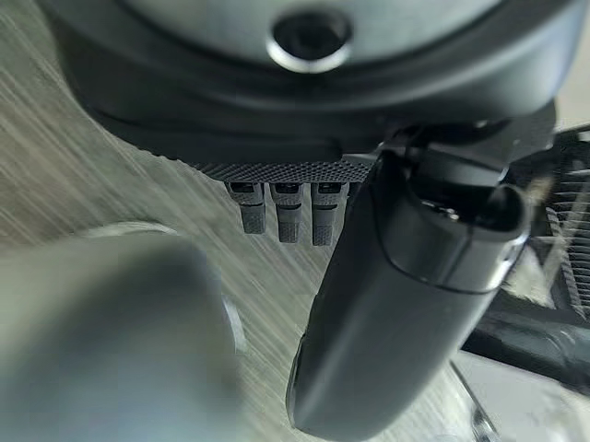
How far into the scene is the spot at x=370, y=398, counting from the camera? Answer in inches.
~2.8 in
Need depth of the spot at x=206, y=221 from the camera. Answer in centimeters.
~60.4 cm
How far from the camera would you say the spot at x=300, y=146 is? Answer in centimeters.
~7.0 cm
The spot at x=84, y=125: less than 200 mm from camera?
no
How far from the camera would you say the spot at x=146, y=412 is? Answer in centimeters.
~11.0 cm
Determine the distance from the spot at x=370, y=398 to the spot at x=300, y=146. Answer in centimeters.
~6.6 cm
